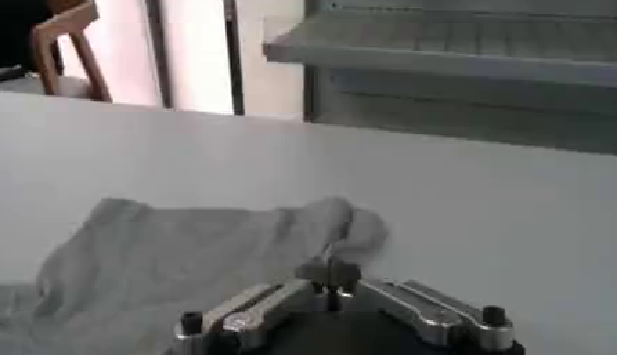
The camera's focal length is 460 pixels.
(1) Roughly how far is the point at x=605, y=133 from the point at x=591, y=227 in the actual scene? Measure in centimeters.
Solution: about 103.6 centimeters
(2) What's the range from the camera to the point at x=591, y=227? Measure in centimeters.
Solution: about 25.6 centimeters
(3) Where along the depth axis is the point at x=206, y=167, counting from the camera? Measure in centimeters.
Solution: about 33.0 centimeters
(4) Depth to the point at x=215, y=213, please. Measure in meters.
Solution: about 0.277 meters
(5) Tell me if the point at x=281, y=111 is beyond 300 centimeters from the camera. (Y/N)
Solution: N
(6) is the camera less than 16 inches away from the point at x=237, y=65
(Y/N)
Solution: N
